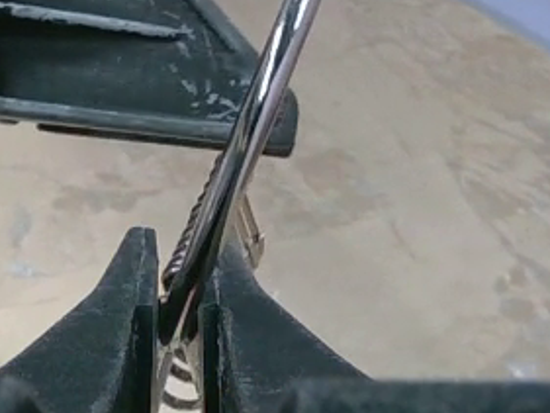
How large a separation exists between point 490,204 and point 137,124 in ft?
1.264

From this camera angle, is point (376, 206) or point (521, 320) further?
point (376, 206)

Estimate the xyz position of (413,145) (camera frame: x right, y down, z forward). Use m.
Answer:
(0.098, -0.044, 0.563)

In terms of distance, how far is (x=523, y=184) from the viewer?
532 mm

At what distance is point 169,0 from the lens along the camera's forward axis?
0.571 feet

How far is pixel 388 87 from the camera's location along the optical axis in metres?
0.616

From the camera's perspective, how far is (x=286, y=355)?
0.282ft

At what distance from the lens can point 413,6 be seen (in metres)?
0.709

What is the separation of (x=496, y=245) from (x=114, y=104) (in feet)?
1.193

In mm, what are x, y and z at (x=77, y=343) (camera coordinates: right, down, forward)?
(-23, 16, 88)

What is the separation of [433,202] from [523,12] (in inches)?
10.94

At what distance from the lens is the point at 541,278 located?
0.472 meters

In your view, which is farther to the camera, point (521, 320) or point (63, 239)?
point (63, 239)

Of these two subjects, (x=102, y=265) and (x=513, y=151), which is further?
(x=513, y=151)

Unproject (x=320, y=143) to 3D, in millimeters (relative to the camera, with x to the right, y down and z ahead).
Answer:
(32, -46, 566)

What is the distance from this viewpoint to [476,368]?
426mm

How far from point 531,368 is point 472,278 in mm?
65

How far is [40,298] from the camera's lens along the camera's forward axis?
0.459m

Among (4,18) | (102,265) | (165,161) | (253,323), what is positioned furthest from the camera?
(165,161)

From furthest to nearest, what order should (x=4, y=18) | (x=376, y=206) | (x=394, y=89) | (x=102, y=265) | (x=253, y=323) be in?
(x=394, y=89)
(x=376, y=206)
(x=102, y=265)
(x=4, y=18)
(x=253, y=323)

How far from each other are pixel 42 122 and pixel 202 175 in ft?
1.206

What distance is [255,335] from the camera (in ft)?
0.303

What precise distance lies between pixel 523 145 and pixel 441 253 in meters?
0.128
